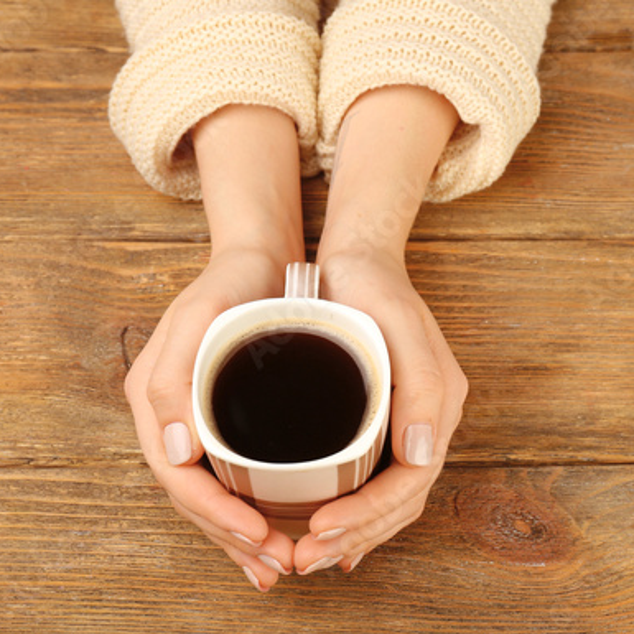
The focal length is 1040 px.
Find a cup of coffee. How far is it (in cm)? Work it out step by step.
Location: (292, 399)
Endpoints: (289, 534), (298, 264)
Apparent size = sqrt((298 - 289)^2 + (534 - 264)^2) = 270 px
True size: about 11.9 cm
Depth = focal length * true size / apparent size = 1040 * 11.9 / 270 = 45.8 cm
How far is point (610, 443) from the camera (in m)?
0.557
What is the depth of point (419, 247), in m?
0.609
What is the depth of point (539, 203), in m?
0.623
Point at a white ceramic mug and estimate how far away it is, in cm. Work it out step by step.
Location: (315, 475)
Endpoints: (292, 534), (298, 264)
Apparent size = sqrt((298 - 292)^2 + (534 - 264)^2) = 270 px
True size: about 11.7 cm
Depth = focal length * true size / apparent size = 1040 * 11.7 / 270 = 45.1 cm
